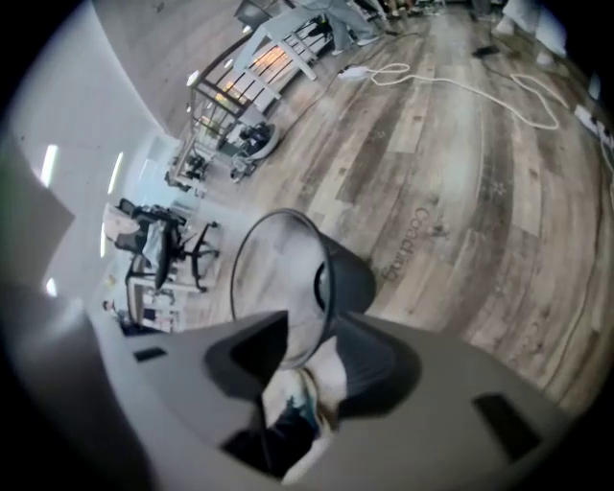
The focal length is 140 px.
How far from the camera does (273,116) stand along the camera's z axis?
1.233 metres

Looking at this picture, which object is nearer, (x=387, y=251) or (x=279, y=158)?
(x=387, y=251)

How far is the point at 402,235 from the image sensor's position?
327mm

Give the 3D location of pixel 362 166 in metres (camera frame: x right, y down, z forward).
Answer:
(0.174, -0.254, 0.445)

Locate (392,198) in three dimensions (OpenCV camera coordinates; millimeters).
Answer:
(227, -116, 361)

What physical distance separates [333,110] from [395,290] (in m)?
0.903

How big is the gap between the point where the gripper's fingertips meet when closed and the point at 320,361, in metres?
0.408

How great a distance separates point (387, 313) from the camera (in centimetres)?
30.4

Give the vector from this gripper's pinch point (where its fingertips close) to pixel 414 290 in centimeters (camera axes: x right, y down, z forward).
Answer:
(24.7, 6.3, 17.4)

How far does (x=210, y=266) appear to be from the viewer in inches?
45.26

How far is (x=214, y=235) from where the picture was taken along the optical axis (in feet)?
4.163

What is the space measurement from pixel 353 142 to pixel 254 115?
1.420m

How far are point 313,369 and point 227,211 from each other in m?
1.287

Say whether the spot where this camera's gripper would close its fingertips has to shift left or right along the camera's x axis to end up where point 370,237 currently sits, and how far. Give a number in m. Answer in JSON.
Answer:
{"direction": "right", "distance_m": 0.171}

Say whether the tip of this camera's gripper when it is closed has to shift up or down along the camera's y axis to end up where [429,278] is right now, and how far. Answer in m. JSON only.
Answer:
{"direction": "down", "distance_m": 0.034}

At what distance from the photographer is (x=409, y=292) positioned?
0.287 metres

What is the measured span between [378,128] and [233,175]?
4.487 feet

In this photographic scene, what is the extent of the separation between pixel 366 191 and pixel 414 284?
295mm

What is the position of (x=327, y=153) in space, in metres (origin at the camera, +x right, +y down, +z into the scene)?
(0.070, -0.374, 0.563)

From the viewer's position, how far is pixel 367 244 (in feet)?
1.240

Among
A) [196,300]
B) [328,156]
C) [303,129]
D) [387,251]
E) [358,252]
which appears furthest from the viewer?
[196,300]

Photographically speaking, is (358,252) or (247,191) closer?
(358,252)

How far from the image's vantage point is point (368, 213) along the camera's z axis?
1.302ft

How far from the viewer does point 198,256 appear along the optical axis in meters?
1.121

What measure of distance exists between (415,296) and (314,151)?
0.700 meters

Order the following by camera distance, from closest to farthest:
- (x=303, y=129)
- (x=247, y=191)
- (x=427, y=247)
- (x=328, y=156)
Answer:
(x=427, y=247) → (x=328, y=156) → (x=303, y=129) → (x=247, y=191)
